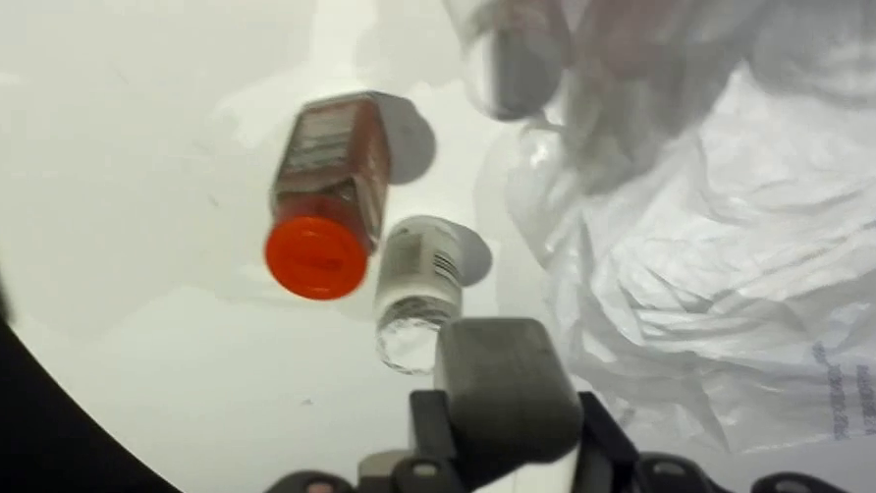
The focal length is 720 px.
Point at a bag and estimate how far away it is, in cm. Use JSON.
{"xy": [785, 278], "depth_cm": 39.6}
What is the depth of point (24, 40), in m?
0.354
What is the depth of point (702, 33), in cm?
27.9
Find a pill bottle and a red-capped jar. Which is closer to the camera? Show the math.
Pill bottle: at (421, 271), depth ≈ 36.6 cm
Red-capped jar: at (333, 174), depth ≈ 30.1 cm
Comparison: 30.1 < 36.6
Closer: red-capped jar
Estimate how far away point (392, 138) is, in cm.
37.2
